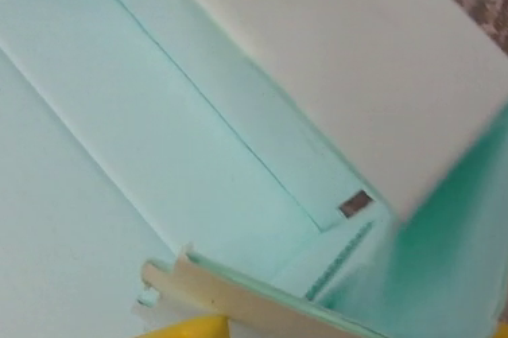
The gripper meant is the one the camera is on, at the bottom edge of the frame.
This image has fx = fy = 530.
(1) is it lined up with the paper box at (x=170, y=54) within 4 centimeters or not
Return JSON.
Solution: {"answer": false}
(2) Tell me how much farther the gripper must advance to line up with the paper box. (in cm) Return JSON.
Solution: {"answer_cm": 10.4}
